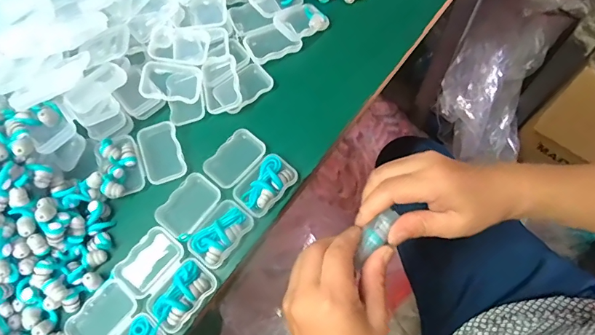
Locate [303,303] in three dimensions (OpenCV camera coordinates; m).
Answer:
(0.004, 0.092, 0.274)

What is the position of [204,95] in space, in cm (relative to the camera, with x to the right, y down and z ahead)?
(-9.1, -6.9, 39.4)

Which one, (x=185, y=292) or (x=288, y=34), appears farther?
(x=288, y=34)

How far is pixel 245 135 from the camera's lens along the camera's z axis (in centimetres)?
38.5

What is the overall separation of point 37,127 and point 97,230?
10.4 centimetres

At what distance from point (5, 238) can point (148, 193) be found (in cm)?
11.3

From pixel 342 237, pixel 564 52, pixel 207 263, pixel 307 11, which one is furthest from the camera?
pixel 564 52

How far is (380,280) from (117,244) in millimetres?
236

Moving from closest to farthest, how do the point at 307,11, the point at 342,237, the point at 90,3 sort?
the point at 342,237 < the point at 90,3 < the point at 307,11

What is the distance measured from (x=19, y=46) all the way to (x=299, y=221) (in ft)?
2.133

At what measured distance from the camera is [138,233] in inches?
14.77

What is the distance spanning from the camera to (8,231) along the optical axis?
1.075ft

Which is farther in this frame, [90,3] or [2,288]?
[90,3]

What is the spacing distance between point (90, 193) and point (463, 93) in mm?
654

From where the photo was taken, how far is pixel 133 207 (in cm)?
37.6

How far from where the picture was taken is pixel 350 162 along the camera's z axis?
99.5 centimetres

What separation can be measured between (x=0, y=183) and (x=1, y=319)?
0.108 metres

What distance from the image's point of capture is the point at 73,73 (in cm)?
37.0

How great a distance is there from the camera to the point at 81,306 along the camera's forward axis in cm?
34.2

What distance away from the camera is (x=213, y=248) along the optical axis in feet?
1.126

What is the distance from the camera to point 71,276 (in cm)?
34.3

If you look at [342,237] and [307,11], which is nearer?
[342,237]

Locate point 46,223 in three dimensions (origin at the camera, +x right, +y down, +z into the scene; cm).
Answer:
(-20.5, 4.5, 33.3)
